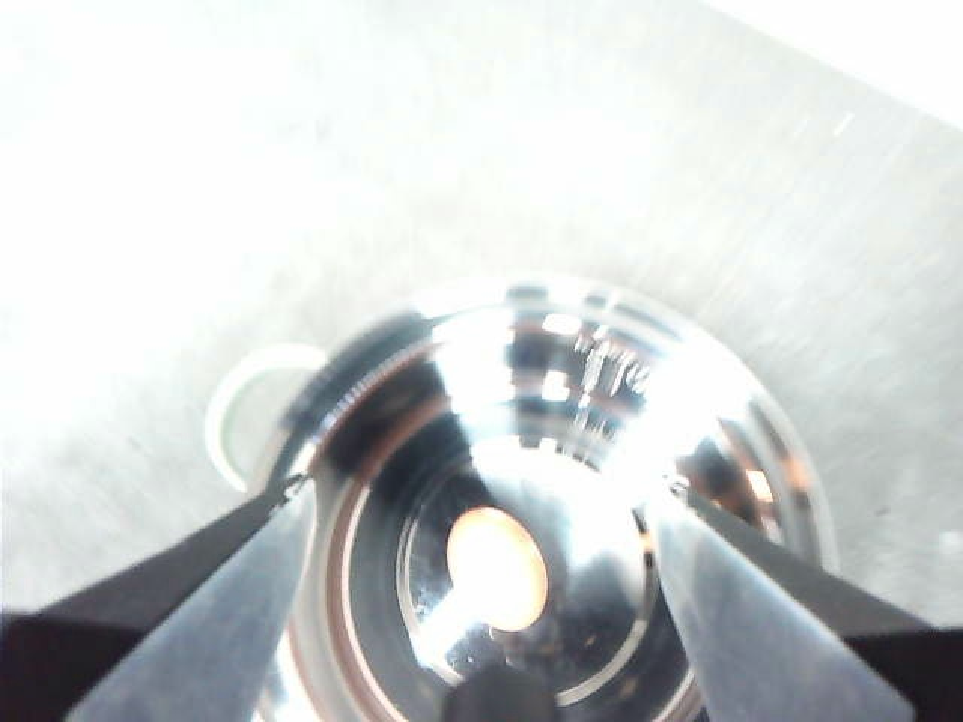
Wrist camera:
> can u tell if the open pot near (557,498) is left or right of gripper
Right, no doubt.
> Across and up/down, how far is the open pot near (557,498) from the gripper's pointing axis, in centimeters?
Go 3.5 cm right and 13.2 cm down.
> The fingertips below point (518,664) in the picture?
No.
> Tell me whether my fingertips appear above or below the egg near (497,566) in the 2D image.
In the 2D image, the fingertips are above the egg near (497,566).
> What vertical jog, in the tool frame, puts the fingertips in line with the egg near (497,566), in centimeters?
You'd move 16.2 cm down.
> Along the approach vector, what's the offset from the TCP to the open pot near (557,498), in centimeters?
20.1 cm in the pointing direction.
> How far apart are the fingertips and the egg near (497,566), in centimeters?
The egg near (497,566) is 24.3 cm away.
